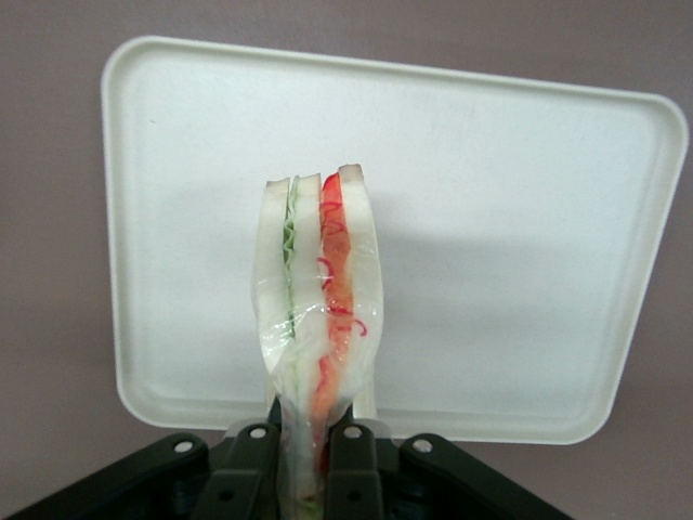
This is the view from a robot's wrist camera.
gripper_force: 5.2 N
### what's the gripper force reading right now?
5.2 N

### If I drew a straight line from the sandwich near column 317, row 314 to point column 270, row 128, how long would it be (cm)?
17.6 cm.

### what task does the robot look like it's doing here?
picking or placing food on a tray

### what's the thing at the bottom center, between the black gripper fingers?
a wrapped sandwich

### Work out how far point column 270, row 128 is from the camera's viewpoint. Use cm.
27.3 cm.

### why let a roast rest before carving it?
Resting lets the juices redistribute so less runs out when you cut it.

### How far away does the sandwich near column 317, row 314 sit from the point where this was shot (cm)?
13.9 cm.

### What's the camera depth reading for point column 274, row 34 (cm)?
26.0 cm.

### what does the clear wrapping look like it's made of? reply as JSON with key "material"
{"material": "plastic"}

